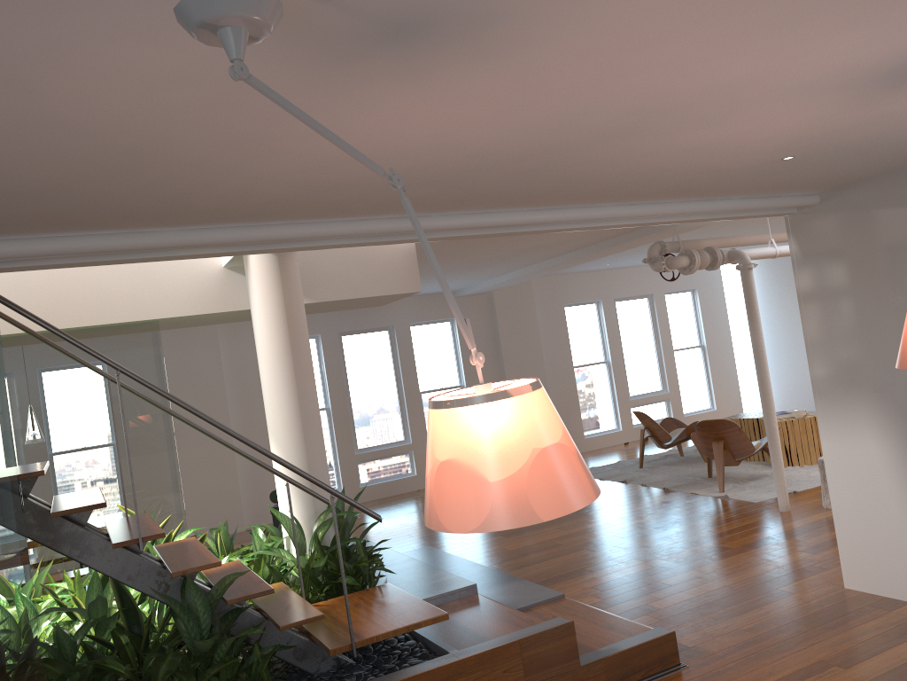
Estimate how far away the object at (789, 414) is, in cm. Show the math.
Endpoints: (776, 415), (807, 413)
True size ≈ 35.0 cm
Size in the image = √((807 - 776)² + (415 - 413)²) = 31 px
Focal length ≈ 790 px
Distance from the camera = focal length · true size / size in the image = 790 · 35.0 / 31 = 891.9 cm
